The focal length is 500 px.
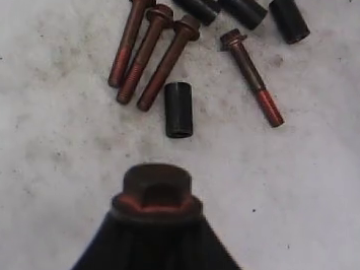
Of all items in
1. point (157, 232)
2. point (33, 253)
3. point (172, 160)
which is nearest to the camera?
point (157, 232)

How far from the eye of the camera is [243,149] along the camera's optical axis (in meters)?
0.35

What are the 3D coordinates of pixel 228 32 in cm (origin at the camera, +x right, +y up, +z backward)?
(3.4, 7.1, -35.0)

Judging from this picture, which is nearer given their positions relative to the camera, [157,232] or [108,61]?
[157,232]

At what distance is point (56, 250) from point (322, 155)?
197 mm

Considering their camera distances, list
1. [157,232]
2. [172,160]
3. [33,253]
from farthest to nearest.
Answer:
[172,160]
[33,253]
[157,232]

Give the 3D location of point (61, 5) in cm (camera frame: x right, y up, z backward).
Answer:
(-7.9, 8.6, -32.6)

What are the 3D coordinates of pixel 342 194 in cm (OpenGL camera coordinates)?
(11.3, -4.1, -36.3)

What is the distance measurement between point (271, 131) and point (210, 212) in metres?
0.08

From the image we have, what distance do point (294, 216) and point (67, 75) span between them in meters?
0.18

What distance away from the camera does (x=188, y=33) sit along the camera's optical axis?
341mm

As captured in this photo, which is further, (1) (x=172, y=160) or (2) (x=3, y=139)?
(1) (x=172, y=160)

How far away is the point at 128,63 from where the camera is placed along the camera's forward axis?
1.091 feet

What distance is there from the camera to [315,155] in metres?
0.36

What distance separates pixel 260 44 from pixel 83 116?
0.15m

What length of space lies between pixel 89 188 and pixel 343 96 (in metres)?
0.21

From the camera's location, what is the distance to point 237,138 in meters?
0.35

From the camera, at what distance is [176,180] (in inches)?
4.26

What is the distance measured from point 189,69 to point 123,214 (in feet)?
0.82

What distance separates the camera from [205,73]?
0.35m

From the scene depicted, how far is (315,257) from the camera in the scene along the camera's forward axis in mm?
342

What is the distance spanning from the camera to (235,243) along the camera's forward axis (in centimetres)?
32.5

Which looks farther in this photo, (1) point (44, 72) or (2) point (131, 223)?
(1) point (44, 72)
